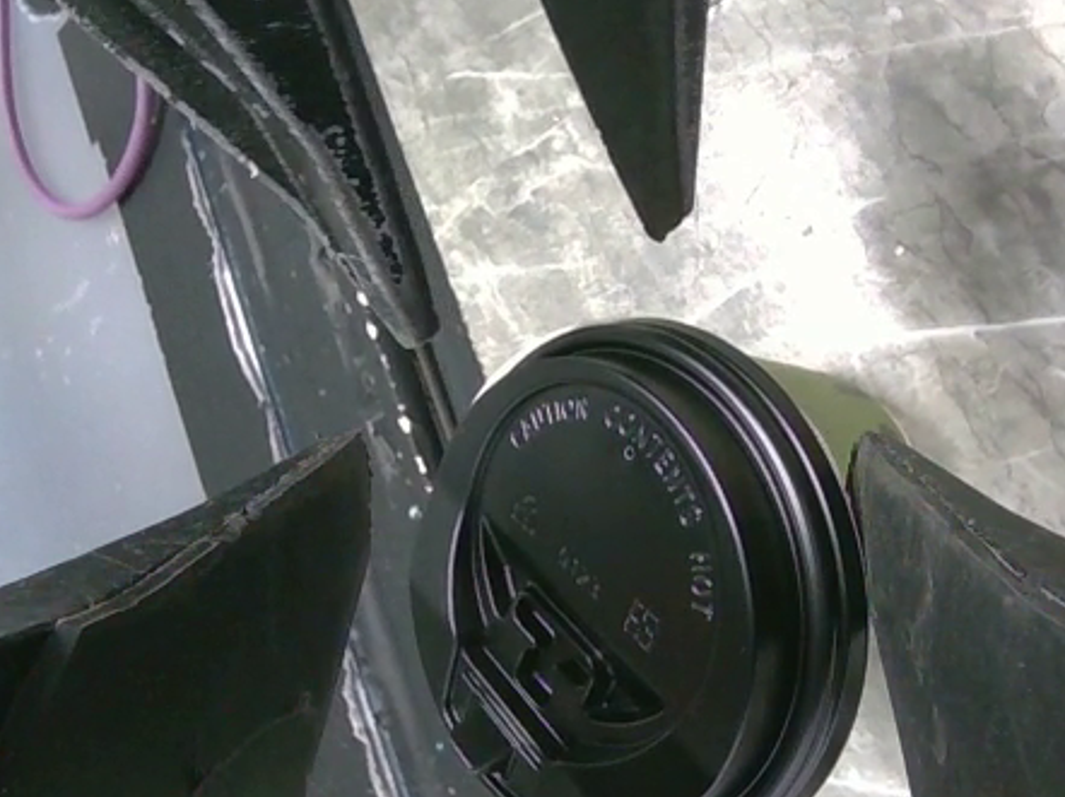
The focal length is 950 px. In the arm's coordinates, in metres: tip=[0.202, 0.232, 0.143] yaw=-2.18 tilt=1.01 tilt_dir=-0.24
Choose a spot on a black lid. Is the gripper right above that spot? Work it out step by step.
Black lid: at (639, 605)
Where the gripper would land: (621, 452)
Error right in the image ~ 0.002 m
Error up in the image ~ -0.025 m
Image right, in the arm's axes = (cos(yaw), sin(yaw)) = (cos(-2.18), sin(-2.18)) = (-0.572, -0.820)
Image up, in the arm's axes = (-sin(yaw), cos(yaw)) = (0.820, -0.572)
Move = error right * image right + error up * image up = 0.002 * (-0.572, -0.820) + (-0.025) * (0.820, -0.572) = (-0.022, 0.013) m
Goal = tip + move = (0.202, 0.232) + (-0.022, 0.013) = (0.180, 0.245) m
Length of the move = sqrt((-0.022)**2 + 0.013**2) = 0.026 m
Lined up (within 0.02 m)? 0.026 >= 0.02, so no
